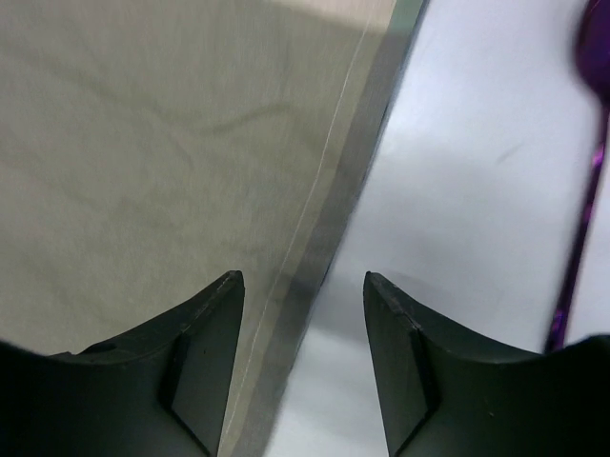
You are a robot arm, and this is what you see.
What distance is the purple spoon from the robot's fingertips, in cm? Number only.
15.4
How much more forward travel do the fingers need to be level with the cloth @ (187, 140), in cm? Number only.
7.4
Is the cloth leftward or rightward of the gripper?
left
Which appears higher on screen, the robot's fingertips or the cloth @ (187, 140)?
the cloth @ (187, 140)
